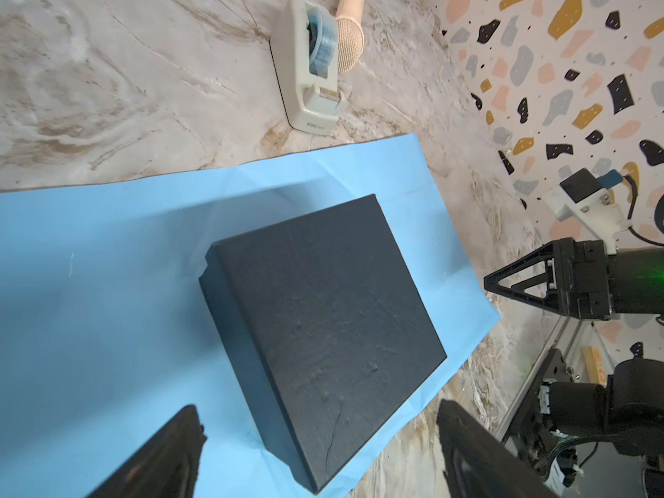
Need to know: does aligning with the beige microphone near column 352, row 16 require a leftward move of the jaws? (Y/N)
N
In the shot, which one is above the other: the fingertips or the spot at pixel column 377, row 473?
the fingertips
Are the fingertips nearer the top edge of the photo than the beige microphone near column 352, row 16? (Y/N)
N
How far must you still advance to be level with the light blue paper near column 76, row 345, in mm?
66 millimeters
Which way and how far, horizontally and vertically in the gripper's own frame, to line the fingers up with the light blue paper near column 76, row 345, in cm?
left: 14.1 centimeters and down: 2.4 centimeters
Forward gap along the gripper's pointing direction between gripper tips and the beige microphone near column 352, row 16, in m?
0.374 meters
